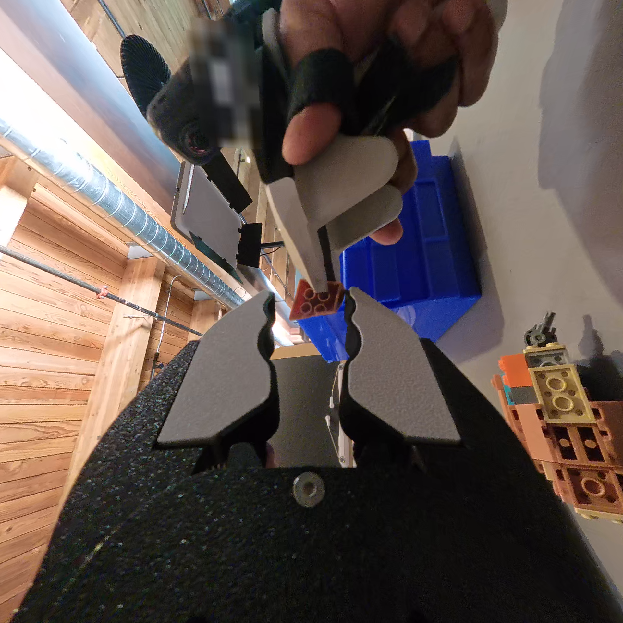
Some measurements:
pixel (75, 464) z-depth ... 225.0 centimetres
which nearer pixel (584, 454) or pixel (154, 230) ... pixel (584, 454)
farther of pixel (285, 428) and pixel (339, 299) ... pixel (285, 428)
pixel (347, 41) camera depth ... 11.5 centimetres
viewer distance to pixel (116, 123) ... 190.4 centimetres
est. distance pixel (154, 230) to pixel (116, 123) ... 75.9 centimetres
